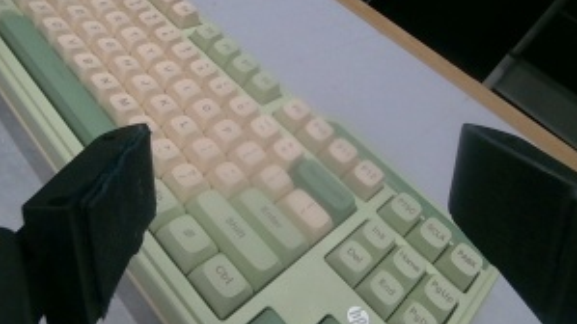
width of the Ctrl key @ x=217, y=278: 1.7 cm
